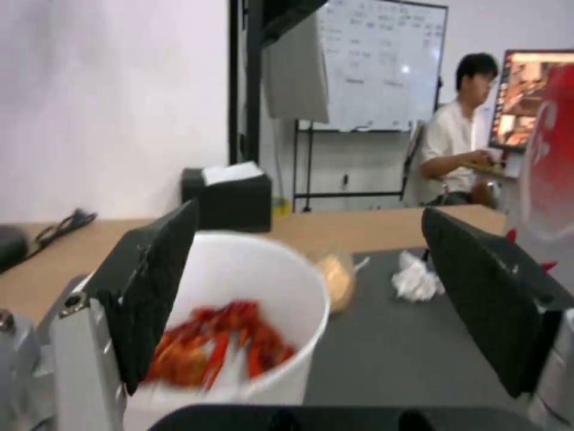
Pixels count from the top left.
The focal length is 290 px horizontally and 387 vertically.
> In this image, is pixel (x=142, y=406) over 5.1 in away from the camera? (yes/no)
Yes.
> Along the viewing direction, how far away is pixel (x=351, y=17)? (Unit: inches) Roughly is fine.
108 in.
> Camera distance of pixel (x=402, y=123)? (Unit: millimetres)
3162 mm.
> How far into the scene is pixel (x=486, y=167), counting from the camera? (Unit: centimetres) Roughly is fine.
161 cm.
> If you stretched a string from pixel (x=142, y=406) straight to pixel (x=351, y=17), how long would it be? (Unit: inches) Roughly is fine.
120 in.
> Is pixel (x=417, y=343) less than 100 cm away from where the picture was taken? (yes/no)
Yes.
